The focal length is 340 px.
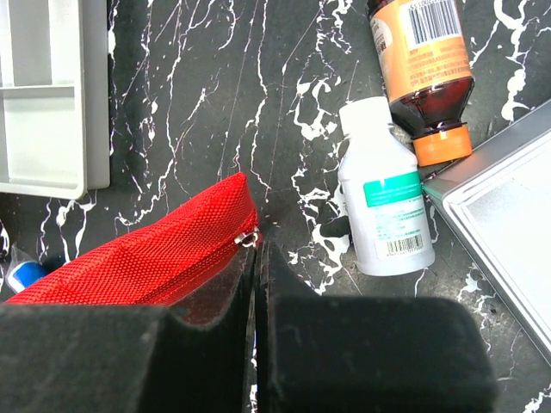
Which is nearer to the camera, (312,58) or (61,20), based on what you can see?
(312,58)

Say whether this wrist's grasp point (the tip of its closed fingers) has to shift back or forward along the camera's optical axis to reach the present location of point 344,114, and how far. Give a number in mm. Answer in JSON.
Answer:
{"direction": "forward", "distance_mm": 46}

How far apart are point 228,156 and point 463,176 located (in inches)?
6.90

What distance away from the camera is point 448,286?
21.9cm

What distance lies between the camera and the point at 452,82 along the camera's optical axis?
0.560 feet

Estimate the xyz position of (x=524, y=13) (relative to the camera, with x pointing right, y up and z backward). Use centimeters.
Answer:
(14.0, 11.1, -18.9)

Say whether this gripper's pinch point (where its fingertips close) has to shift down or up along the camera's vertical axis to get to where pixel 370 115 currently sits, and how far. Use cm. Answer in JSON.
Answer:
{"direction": "up", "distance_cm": 6.9}

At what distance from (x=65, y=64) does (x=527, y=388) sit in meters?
0.369

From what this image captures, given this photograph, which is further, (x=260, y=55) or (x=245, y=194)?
(x=260, y=55)

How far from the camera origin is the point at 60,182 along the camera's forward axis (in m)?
0.314

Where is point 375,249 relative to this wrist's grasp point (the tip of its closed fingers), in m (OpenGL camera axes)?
(0.063, -0.005, -0.038)

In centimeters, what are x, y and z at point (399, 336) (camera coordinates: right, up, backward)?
(1.2, -1.2, -3.2)

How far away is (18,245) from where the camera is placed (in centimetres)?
34.7

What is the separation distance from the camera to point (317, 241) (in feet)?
0.799

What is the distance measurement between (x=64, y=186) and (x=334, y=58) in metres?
0.254

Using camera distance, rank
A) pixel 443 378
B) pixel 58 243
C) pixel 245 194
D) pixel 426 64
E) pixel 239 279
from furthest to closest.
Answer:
pixel 58 243, pixel 426 64, pixel 245 194, pixel 239 279, pixel 443 378

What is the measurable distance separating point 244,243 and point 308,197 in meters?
0.114

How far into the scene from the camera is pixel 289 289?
0.291 feet

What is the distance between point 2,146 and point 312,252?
32.1cm

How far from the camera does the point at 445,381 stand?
0.097 ft

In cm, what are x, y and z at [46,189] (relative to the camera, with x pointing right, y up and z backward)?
(-19.0, 1.7, -27.8)

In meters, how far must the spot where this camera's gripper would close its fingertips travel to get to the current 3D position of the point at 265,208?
0.105

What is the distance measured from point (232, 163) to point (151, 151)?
0.247ft

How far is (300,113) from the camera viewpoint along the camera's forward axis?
237mm

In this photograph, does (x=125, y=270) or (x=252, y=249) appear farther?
(x=252, y=249)

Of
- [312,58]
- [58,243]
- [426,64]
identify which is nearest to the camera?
[426,64]

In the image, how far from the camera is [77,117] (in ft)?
0.840
